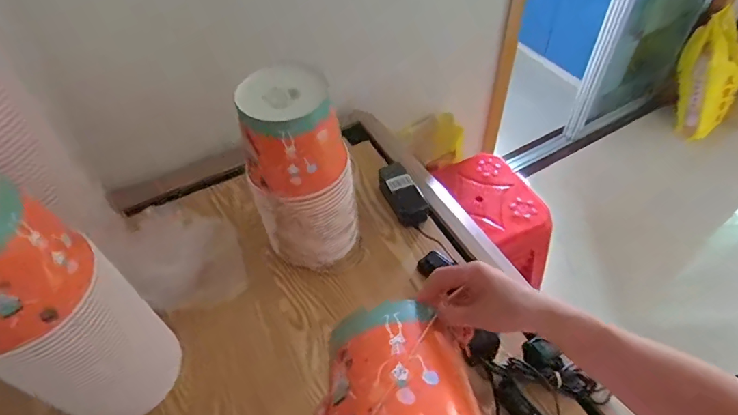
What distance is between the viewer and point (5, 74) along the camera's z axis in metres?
0.652

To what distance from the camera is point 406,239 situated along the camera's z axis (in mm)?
833

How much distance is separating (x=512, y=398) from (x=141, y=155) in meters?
0.746

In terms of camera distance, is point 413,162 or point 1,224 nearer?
point 1,224

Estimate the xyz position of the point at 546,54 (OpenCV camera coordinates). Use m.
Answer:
(0.979, -0.843, 2.433)

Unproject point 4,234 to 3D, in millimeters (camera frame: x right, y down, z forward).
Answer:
(-333, 25, 424)

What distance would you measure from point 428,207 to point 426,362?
49.2cm

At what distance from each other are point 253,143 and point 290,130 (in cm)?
6.3

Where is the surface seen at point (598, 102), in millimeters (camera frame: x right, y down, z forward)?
(1109, -508, 2122)

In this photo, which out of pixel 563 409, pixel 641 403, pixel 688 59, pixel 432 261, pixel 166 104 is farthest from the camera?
pixel 688 59

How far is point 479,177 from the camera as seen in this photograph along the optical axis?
3.774 feet

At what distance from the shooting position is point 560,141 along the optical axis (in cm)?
215.2

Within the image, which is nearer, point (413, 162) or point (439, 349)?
point (439, 349)

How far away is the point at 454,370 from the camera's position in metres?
0.404

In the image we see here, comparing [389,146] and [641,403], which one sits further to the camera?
[389,146]

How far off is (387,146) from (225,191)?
14.05 inches

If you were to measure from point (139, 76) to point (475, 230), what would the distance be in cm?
68.3

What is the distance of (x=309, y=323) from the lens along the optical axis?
0.735 m

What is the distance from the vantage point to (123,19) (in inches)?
32.05

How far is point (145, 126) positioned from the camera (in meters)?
0.836

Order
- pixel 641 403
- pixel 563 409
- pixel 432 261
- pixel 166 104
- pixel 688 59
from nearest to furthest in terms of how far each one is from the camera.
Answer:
pixel 641 403 → pixel 563 409 → pixel 432 261 → pixel 166 104 → pixel 688 59

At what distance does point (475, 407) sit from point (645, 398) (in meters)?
0.152

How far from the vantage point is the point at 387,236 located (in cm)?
84.2
